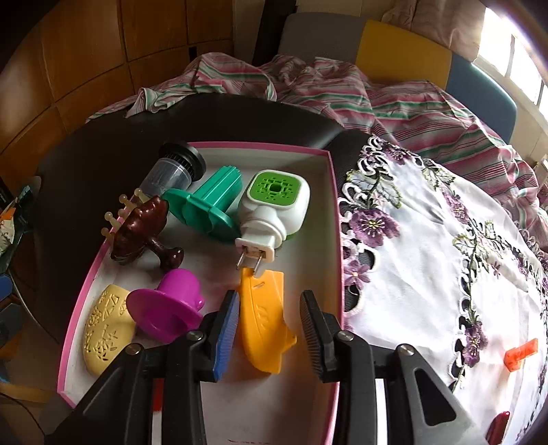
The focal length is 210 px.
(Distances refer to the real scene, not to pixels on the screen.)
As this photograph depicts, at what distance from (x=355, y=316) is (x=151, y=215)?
16.8cm

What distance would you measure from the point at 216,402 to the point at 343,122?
22.14 inches

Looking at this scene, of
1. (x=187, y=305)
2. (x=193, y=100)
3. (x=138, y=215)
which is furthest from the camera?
(x=193, y=100)

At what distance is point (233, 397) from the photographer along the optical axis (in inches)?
4.22

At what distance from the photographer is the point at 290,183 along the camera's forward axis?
6.26 inches

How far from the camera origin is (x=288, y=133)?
0.31 meters

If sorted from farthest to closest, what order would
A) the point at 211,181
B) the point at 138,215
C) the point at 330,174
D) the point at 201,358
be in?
the point at 330,174 → the point at 211,181 → the point at 138,215 → the point at 201,358

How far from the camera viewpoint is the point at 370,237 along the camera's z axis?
0.19 meters

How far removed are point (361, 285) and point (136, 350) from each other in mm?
162

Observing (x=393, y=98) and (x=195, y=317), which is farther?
(x=393, y=98)

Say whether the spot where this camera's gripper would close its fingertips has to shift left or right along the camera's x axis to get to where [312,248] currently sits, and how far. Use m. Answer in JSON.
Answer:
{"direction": "right", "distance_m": 0.035}

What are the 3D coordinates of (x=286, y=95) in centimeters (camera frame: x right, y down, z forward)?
(5.1, -42.1, 51.0)

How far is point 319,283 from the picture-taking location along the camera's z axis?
153 millimetres

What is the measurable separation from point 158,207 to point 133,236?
2.9cm

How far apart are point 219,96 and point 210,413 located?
1.929 feet

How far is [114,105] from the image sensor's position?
511mm

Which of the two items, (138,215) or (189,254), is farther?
(189,254)

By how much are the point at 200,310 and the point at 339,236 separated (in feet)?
0.38

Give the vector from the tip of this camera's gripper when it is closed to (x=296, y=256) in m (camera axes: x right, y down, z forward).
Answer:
(0.020, -0.022, 0.040)

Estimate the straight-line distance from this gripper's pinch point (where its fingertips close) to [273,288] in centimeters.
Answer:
0.6

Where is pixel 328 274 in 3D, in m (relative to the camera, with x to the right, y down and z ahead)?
(0.042, 0.025, 0.146)

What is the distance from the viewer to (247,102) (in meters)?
0.40

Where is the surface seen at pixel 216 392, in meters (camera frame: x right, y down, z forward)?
(-0.035, 0.101, 0.108)

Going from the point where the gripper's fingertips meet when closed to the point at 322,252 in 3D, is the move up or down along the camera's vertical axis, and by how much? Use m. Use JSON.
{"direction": "up", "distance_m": 0.025}

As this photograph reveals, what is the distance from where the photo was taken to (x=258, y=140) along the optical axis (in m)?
0.29

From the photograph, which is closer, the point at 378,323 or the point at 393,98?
the point at 378,323

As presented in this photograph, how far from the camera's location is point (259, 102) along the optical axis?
1.315ft
